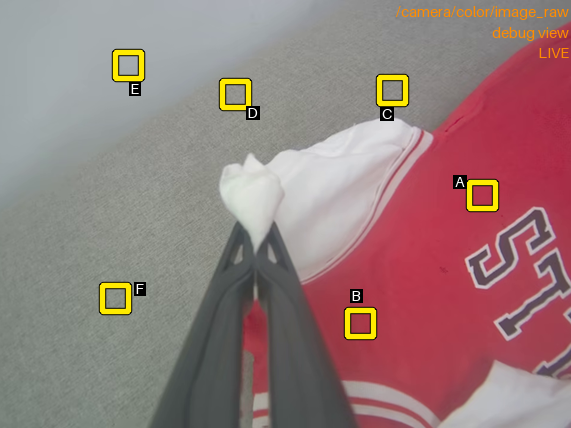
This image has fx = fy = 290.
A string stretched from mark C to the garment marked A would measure 12.7 centimeters.
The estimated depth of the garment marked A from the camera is 22.3 centimeters.
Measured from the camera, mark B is 19.4 centimeters away.
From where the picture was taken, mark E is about 36.5 centimeters away.
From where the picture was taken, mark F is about 21.5 centimeters away.
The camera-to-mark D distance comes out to 30.8 centimeters.
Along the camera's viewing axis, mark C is 27.9 centimeters out.
